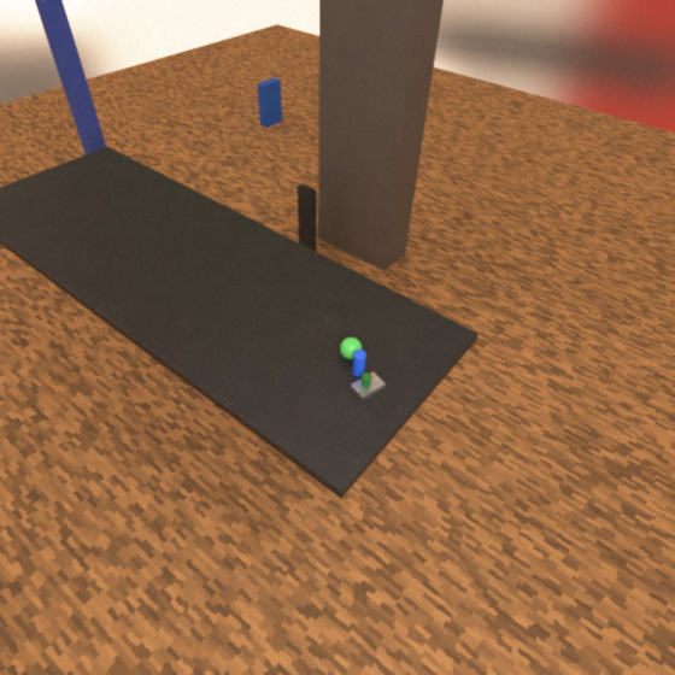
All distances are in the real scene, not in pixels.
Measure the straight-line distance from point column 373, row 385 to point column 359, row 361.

6.1 cm

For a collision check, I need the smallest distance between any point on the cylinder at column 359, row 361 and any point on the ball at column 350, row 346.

1.6 cm

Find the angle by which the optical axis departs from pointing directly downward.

45 degrees

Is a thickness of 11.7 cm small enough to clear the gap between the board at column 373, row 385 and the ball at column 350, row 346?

nope

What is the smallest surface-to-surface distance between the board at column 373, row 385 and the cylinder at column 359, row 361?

1.3 cm

